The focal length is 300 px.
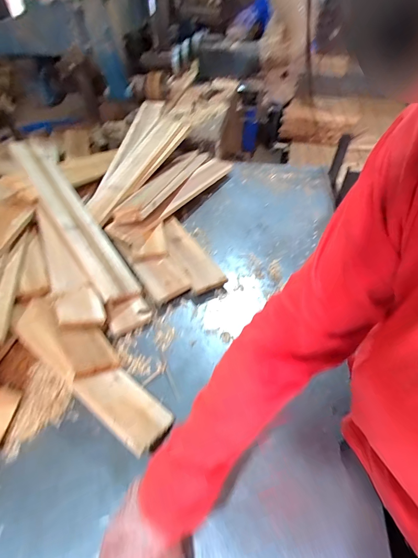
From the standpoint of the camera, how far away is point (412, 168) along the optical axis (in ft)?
0.583

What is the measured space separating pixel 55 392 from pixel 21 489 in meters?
0.135

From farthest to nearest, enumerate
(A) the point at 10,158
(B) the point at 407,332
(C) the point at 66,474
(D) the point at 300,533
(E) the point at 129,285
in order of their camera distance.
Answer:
1. (A) the point at 10,158
2. (E) the point at 129,285
3. (C) the point at 66,474
4. (D) the point at 300,533
5. (B) the point at 407,332

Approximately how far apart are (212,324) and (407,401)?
0.426 metres

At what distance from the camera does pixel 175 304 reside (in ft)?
2.066

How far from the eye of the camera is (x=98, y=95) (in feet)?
3.978

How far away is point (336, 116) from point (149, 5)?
153.8 centimetres

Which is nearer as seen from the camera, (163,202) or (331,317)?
(331,317)

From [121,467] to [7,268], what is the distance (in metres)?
0.405

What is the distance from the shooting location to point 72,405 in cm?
49.0

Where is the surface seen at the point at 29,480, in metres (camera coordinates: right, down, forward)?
(-0.254, 0.284, 0.417)

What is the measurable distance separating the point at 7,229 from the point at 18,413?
364 millimetres

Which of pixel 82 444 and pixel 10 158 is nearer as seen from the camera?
pixel 82 444

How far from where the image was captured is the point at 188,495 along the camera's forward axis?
293mm

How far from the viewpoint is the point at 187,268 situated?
0.656 meters

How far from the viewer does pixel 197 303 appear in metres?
0.629

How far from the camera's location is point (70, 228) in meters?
0.636

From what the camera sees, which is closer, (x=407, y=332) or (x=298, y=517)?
(x=407, y=332)

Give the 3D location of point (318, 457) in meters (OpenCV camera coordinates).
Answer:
(0.161, 0.262, 0.435)

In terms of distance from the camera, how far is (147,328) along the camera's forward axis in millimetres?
592

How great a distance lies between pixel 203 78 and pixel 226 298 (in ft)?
3.846

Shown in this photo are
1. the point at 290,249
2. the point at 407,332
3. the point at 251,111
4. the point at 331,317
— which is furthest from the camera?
the point at 251,111

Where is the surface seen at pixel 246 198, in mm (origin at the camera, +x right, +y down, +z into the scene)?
(115, -247, 907)
